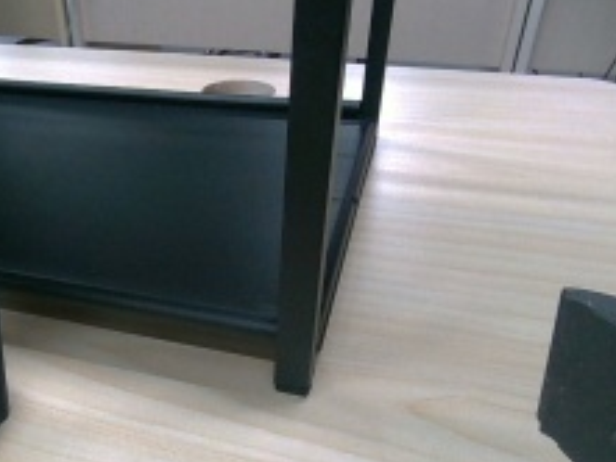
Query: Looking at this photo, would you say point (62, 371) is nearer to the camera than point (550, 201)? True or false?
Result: true
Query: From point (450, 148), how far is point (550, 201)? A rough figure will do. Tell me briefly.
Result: Estimated: 81mm.
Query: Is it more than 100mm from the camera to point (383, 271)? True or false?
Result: true
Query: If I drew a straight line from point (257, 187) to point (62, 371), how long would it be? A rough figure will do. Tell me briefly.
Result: Close to 149mm.
